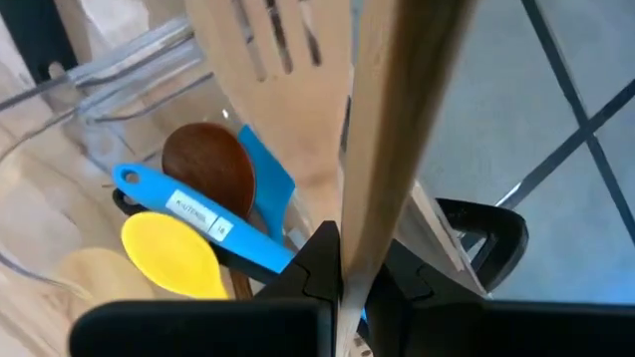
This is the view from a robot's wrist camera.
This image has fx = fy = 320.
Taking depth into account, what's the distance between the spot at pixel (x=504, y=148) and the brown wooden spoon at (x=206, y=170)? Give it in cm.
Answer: 149.1cm.
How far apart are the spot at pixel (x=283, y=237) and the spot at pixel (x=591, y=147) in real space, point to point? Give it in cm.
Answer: 191.6cm.
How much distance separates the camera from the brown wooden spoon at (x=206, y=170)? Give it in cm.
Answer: 20.1cm.
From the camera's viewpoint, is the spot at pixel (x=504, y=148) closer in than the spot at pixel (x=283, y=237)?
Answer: No.
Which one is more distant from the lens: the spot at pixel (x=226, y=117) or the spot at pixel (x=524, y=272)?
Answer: The spot at pixel (x=524, y=272).
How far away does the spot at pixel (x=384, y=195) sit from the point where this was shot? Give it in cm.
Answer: 6.1cm.
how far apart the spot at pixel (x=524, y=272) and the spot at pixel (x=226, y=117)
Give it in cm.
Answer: 165.1cm.
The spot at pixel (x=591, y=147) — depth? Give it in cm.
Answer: 157.0cm.
